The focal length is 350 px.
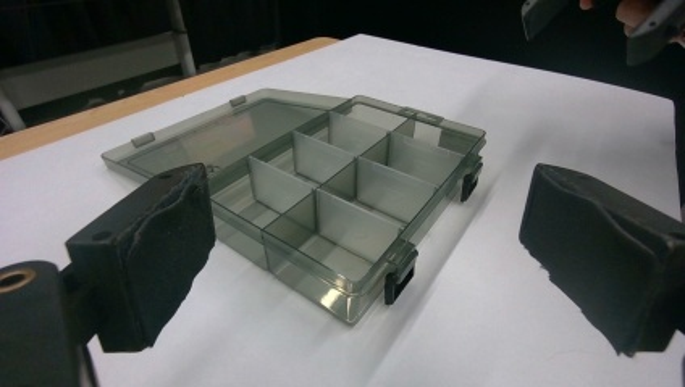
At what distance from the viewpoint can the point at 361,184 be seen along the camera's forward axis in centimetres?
26.7

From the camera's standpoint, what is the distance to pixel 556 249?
8.2 centimetres

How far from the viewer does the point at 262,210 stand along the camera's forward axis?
0.264m

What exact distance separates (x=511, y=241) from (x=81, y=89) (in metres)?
1.819

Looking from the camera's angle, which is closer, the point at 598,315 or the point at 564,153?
the point at 598,315

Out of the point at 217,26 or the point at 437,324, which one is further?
the point at 217,26

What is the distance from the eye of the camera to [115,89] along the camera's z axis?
5.256 ft

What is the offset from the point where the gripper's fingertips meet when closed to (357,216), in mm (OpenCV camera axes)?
(0, 8, 102)

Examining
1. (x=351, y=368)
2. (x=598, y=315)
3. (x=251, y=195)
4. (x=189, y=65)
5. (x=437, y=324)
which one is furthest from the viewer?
(x=189, y=65)

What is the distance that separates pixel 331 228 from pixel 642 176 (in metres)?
0.298

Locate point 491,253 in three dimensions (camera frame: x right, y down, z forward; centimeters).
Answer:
(10.3, 4.2, 23.9)

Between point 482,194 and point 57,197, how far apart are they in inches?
13.48

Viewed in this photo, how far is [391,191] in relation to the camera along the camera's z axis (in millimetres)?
255

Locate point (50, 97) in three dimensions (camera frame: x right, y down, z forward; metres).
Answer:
(-1.179, -0.389, 1.409)

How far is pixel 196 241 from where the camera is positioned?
0.086 m

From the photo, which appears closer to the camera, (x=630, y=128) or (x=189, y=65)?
(x=630, y=128)

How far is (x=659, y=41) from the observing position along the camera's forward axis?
19.3 centimetres

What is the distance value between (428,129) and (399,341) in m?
0.194

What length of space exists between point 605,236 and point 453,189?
19.1 centimetres

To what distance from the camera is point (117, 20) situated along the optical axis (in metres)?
1.551

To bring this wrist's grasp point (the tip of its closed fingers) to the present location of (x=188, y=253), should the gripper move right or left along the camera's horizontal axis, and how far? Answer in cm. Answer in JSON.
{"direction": "left", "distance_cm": 4.7}

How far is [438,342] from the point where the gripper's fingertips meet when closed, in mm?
113

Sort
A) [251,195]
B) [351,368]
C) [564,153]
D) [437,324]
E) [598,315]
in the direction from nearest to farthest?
1. [598,315]
2. [351,368]
3. [437,324]
4. [251,195]
5. [564,153]

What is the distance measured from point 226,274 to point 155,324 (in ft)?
0.504

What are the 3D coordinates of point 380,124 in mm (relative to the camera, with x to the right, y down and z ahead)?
(38, -66, 338)

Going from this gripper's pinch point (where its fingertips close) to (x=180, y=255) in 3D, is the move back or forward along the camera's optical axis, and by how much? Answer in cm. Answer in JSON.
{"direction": "back", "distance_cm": 3.3}

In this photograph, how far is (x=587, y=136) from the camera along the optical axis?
14.98 inches
